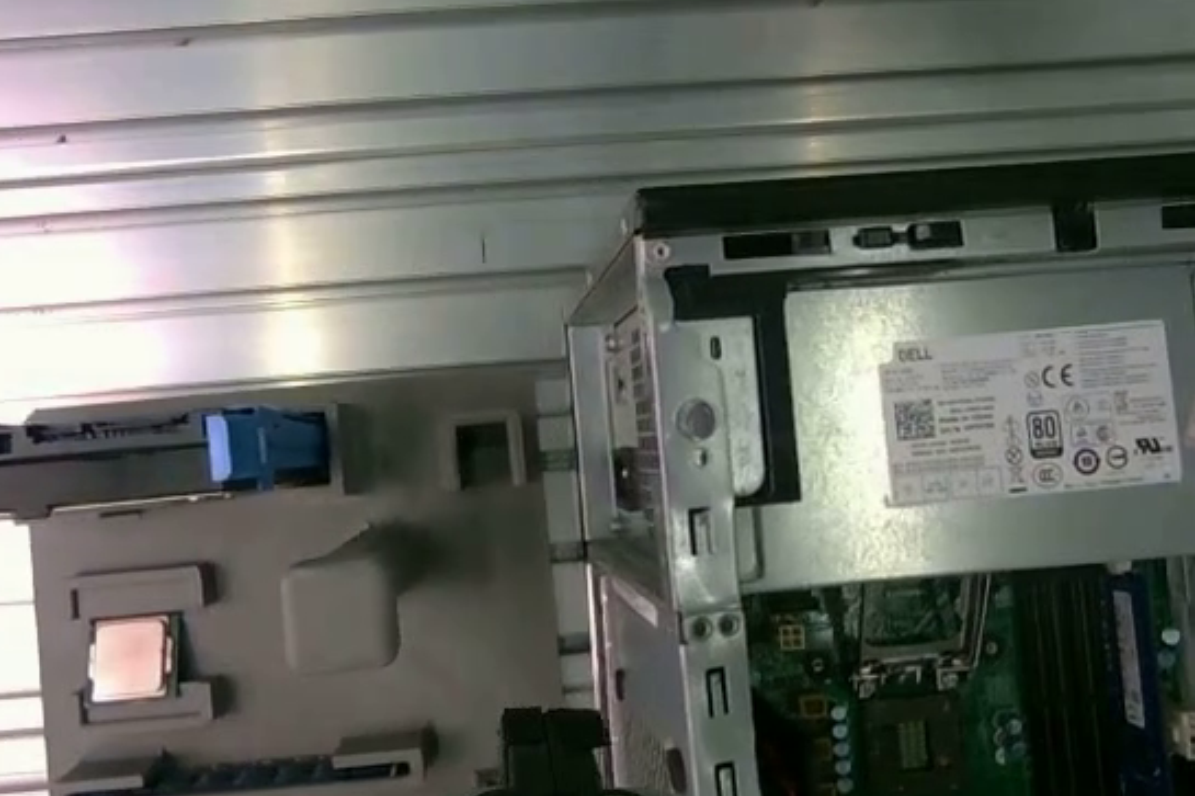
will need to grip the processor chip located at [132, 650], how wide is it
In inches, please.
1.4 in
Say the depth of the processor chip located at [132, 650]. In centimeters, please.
35.5 cm
